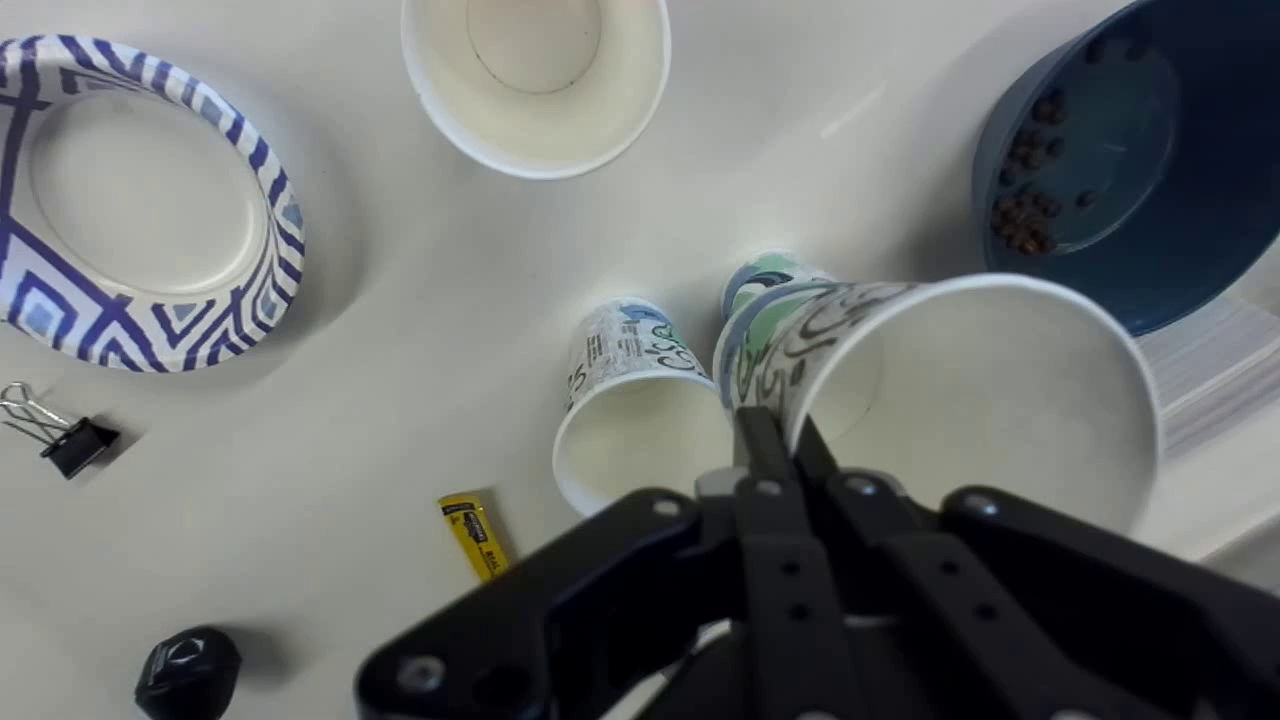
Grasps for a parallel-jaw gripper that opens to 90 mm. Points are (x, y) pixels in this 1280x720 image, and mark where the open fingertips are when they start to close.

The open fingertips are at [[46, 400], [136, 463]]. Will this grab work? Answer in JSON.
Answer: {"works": true}

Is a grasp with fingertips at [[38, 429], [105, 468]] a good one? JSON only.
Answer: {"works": true}

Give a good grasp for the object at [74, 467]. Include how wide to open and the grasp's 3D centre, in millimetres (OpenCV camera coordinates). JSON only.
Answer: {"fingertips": [[45, 418], [117, 463]], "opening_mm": 41, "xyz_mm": [-312, 42, 407]}

